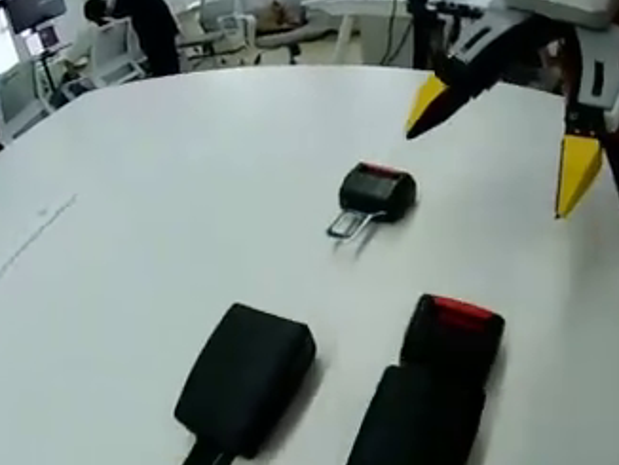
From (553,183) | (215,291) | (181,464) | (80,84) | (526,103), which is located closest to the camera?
(181,464)

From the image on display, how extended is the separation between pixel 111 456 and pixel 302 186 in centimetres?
25.1

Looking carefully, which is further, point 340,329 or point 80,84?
point 80,84

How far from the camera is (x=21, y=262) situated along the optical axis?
323 mm

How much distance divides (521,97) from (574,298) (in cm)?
37.5

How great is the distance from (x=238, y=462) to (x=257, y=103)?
0.46 m

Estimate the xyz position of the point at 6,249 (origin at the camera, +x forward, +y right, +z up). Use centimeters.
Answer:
(35.1, -33.2, -0.4)

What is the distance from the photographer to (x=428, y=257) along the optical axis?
0.26 meters

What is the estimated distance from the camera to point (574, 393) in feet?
0.55

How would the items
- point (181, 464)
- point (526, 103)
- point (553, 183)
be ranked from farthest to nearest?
point (526, 103) > point (553, 183) > point (181, 464)

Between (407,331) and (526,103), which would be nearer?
(407,331)

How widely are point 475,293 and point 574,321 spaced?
0.220 ft

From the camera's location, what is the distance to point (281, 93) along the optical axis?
0.54m

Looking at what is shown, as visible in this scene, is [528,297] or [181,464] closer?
[181,464]

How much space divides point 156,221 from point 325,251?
15.6 cm

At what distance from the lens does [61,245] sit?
0.33m

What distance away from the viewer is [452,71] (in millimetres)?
244

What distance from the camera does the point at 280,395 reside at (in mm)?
183

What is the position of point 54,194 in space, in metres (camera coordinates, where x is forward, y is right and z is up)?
(0.424, -0.313, 0.058)

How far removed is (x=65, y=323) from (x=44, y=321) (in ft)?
0.08

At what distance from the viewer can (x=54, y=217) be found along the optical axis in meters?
0.38

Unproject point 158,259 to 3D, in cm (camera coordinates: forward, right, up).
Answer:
(29.0, -11.4, -1.8)

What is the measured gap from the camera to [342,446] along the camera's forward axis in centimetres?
16.7
